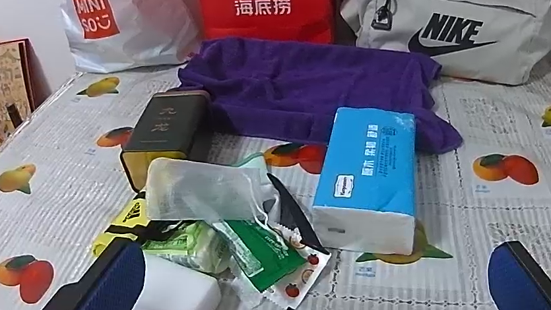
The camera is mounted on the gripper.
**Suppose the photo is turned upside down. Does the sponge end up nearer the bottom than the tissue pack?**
No.

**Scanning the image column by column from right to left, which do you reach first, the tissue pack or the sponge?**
The tissue pack.

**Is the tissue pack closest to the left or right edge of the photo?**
Right.

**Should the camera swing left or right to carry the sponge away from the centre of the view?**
Right.

